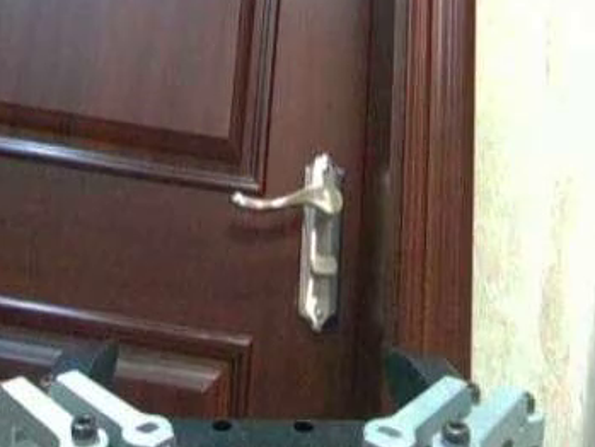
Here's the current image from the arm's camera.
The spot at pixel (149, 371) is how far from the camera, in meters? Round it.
0.59 meters

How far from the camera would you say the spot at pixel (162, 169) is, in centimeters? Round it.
62 centimeters

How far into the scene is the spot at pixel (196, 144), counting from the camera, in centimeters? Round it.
63 centimeters

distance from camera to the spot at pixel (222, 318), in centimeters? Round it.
61 centimeters

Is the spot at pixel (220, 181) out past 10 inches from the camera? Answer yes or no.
yes

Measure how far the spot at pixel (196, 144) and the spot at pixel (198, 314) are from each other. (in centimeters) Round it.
15 centimeters

